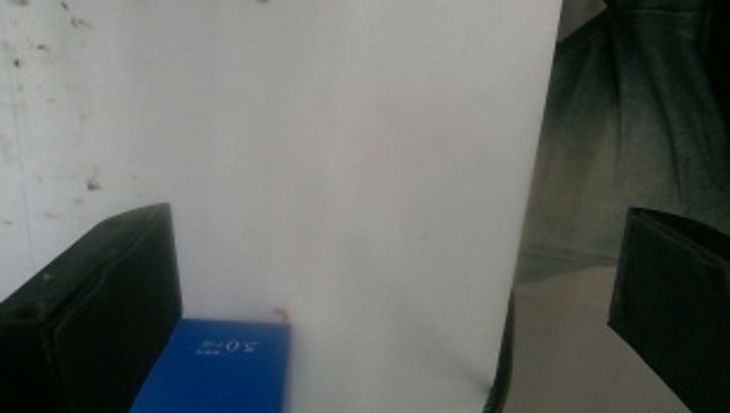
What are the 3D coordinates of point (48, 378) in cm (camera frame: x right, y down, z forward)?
(-3.9, 2.1, 6.2)

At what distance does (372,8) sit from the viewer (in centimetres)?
27.4

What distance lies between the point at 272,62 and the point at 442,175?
117mm

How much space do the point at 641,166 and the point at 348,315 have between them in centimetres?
27.1

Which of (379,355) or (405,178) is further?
(379,355)

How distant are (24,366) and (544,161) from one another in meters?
0.425

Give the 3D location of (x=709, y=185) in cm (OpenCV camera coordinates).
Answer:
(27.3, -1.7, 41.6)

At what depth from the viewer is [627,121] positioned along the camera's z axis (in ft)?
1.397

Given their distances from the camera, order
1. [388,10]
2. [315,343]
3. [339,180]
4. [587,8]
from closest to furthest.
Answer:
[388,10], [339,180], [315,343], [587,8]

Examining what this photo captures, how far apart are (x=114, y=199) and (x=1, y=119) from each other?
0.074m

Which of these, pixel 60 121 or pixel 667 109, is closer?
pixel 60 121

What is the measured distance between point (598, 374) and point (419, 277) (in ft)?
3.321

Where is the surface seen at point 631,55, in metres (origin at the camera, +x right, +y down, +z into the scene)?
(0.223, -0.127, 0.434)

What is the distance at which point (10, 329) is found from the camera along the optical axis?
2.34 inches

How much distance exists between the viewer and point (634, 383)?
1.173 m

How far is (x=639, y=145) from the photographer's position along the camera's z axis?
42.1 centimetres

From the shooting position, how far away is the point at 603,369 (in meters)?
1.154

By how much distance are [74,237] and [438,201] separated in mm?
219

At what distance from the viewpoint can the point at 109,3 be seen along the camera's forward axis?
0.261m

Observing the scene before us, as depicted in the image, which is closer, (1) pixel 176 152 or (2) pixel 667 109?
(1) pixel 176 152

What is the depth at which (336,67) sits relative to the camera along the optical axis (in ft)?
0.924

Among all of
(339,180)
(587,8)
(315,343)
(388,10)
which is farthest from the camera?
(587,8)

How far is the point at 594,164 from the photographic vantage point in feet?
1.406
